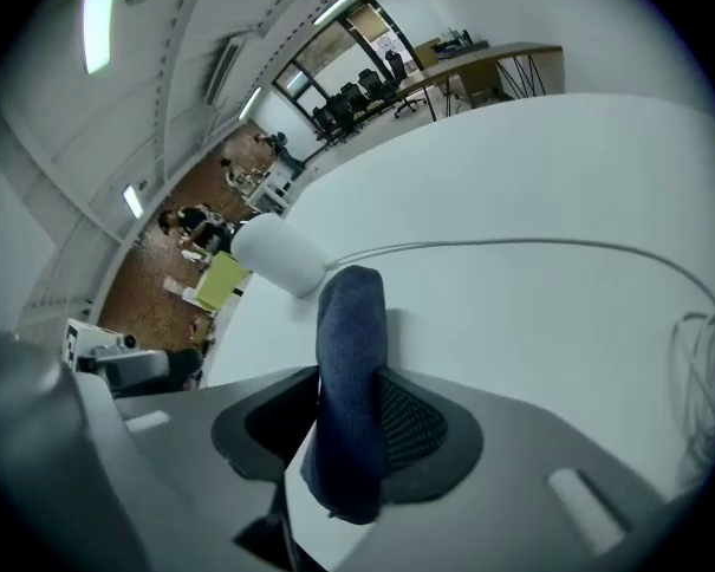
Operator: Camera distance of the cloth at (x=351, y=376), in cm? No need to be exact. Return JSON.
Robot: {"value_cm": 8}
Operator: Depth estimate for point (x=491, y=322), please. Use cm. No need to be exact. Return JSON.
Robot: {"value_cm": 9}
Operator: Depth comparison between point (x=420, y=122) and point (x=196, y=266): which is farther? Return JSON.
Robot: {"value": "point (x=196, y=266)"}
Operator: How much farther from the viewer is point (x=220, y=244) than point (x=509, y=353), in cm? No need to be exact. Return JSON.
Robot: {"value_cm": 171}
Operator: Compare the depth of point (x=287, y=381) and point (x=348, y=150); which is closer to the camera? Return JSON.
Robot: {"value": "point (x=287, y=381)"}
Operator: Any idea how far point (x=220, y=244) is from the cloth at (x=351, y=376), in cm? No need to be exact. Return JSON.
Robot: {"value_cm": 242}
